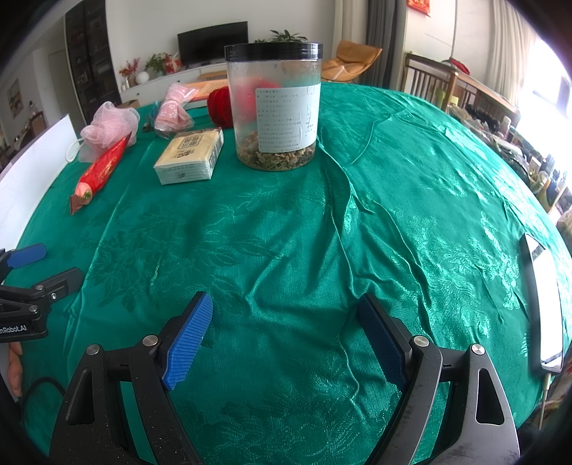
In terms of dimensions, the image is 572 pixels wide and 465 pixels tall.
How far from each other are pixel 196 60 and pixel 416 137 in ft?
9.641

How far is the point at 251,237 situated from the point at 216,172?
93 millimetres

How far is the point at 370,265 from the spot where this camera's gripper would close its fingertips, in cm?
5.8

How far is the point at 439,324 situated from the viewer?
104 mm

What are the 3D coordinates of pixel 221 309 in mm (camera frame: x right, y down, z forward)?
(-35, 41, 118)

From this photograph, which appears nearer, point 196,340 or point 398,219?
point 196,340

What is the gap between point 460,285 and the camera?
0.120 meters

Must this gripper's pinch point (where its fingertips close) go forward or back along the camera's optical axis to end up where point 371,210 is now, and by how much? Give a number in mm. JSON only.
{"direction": "forward", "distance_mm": 36}

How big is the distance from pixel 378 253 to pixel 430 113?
496mm

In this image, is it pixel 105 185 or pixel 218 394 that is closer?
pixel 218 394

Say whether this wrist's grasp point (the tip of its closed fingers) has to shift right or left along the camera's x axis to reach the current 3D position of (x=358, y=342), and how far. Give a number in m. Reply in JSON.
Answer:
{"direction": "right", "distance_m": 0.039}

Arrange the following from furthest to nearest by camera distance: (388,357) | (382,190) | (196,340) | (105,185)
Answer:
(105,185) > (382,190) > (196,340) > (388,357)

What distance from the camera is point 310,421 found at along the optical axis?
7.8cm

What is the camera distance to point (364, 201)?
0.173 m

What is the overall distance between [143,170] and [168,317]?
0.633 ft

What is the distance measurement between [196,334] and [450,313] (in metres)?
0.152

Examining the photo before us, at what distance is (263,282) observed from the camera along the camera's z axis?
0.129 meters

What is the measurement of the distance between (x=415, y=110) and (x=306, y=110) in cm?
40.9

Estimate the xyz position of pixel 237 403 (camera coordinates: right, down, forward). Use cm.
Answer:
(-2.2, 8.2, 8.5)

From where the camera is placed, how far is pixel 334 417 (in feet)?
0.258

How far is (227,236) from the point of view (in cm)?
15.1

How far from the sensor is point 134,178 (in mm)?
208

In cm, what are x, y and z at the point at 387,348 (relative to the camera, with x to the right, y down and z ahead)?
(4.2, 4.5, 7.3)

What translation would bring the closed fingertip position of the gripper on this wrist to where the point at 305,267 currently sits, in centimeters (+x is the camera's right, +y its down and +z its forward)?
(1.3, -1.8, 0.6)

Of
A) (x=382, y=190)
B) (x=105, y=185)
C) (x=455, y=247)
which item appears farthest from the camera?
(x=105, y=185)

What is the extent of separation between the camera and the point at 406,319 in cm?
10.9
